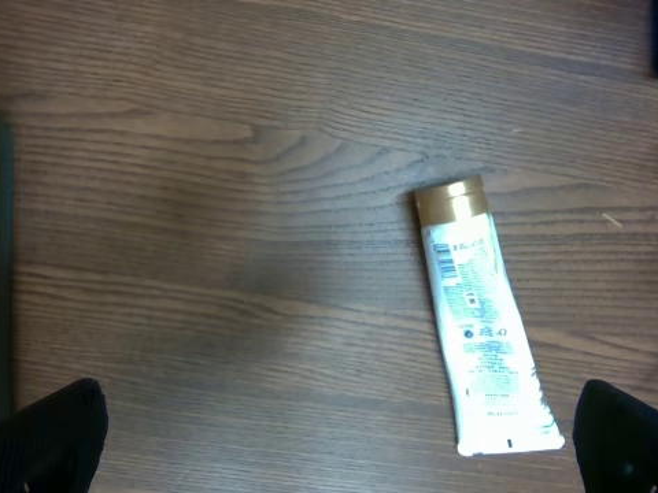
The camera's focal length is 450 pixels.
For a straight-on approach to the tube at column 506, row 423, shift the end effector 124 mm right and 181 mm down.
Counting only the direction the gripper points, the tube is ahead of the jaw tips by 160 mm.
